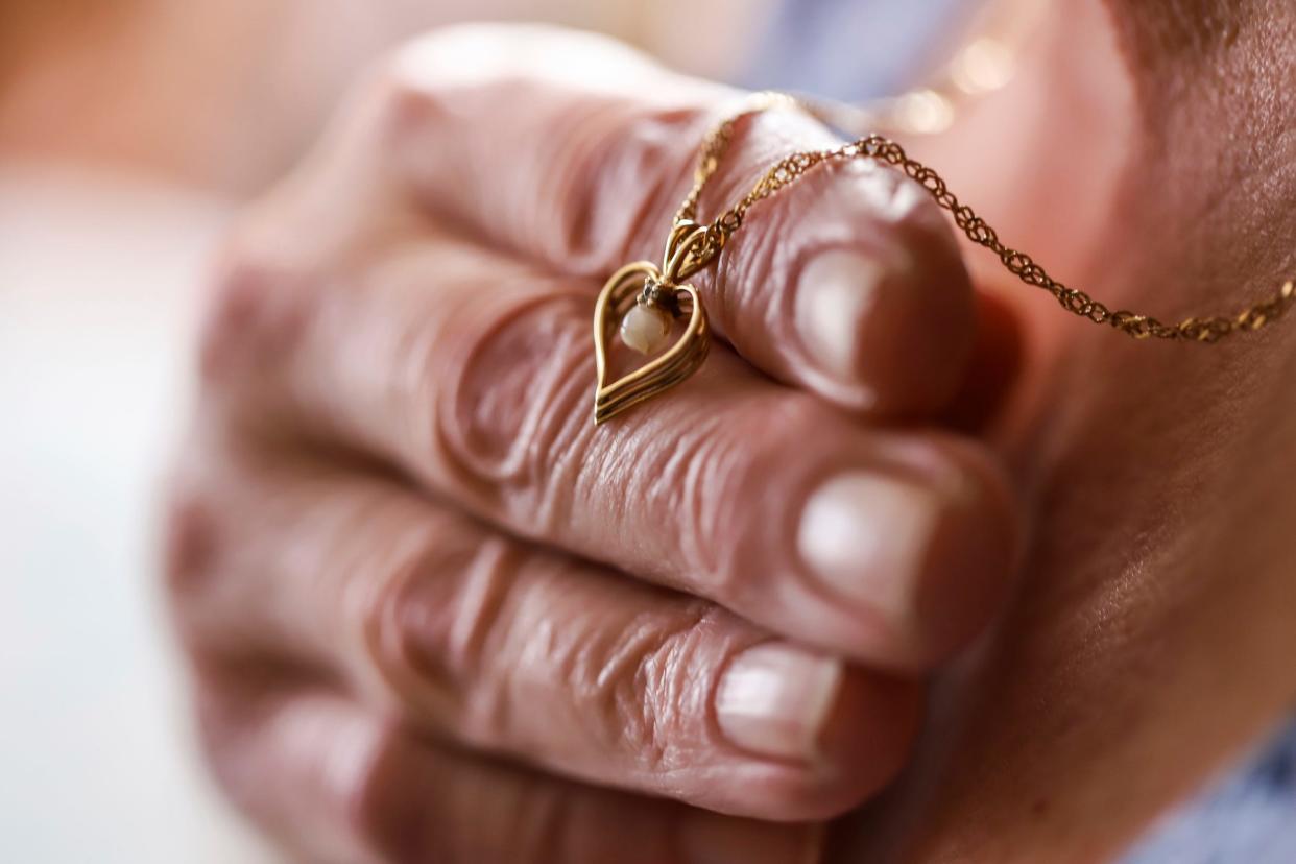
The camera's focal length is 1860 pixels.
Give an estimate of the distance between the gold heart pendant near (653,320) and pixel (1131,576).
46mm
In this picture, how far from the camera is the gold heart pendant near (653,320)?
163mm
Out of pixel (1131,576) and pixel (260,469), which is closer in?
Pixel (1131,576)
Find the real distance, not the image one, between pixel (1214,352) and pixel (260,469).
125mm
